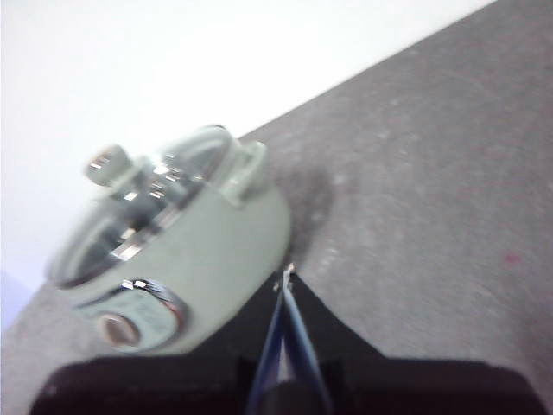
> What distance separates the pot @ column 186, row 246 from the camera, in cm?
33.2cm
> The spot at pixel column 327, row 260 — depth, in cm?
39.0cm
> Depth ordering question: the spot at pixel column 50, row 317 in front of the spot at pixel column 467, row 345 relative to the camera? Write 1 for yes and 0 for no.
0
